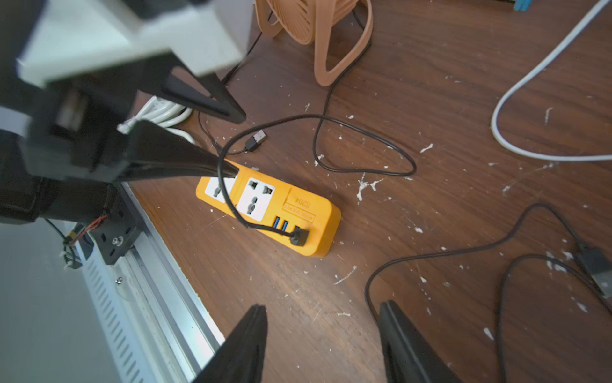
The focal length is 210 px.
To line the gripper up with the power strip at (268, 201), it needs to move 4.2 centimetres to the left.
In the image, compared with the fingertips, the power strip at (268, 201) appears higher.
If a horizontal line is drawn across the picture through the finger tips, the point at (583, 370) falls below it.
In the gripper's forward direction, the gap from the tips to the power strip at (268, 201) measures 11.5 centimetres.
